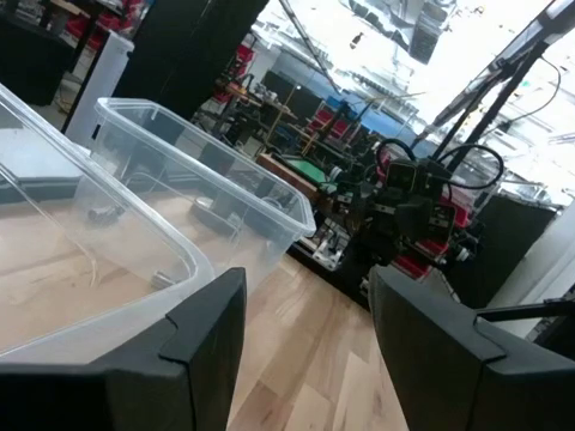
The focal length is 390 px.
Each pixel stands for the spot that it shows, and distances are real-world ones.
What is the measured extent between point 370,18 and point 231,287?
5.379 metres

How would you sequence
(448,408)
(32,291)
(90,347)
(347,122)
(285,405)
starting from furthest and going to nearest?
(347,122) → (285,405) → (32,291) → (90,347) → (448,408)

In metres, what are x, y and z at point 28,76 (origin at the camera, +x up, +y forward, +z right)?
(1.074, 2.911, -1.994)

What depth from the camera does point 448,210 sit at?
0.578 m

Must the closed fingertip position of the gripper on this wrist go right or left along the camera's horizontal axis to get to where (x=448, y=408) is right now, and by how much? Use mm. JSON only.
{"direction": "right", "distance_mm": 21}

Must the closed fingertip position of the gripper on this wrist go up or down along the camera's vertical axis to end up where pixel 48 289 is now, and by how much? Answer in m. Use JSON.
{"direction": "down", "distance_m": 0.045}

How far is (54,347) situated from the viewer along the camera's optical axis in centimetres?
10.6

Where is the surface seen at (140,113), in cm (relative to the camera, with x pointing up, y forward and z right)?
(12.8, 48.1, -18.4)

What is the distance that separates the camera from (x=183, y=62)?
8.342 feet

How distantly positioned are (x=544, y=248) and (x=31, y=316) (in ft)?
13.420

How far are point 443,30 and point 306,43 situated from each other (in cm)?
164.8

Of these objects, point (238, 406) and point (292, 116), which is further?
point (292, 116)

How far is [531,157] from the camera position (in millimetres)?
4536

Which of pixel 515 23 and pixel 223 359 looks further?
pixel 515 23

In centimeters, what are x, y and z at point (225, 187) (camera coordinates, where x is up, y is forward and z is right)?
(2.7, 37.4, -6.0)

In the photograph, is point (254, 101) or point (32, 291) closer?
point (32, 291)

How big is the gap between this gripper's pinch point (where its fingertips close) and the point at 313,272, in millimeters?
666

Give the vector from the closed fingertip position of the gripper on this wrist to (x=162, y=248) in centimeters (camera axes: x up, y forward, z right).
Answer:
(0.1, 10.6, -7.8)

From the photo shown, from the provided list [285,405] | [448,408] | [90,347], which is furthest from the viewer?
[285,405]

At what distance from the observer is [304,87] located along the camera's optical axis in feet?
16.516

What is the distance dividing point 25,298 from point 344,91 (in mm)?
5028

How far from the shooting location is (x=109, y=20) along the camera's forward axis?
3.579 metres

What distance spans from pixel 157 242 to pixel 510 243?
3932 mm

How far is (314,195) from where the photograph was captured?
5.566 feet

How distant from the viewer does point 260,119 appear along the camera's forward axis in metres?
5.072

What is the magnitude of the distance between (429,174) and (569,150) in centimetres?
474.2

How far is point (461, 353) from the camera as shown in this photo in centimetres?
6.5
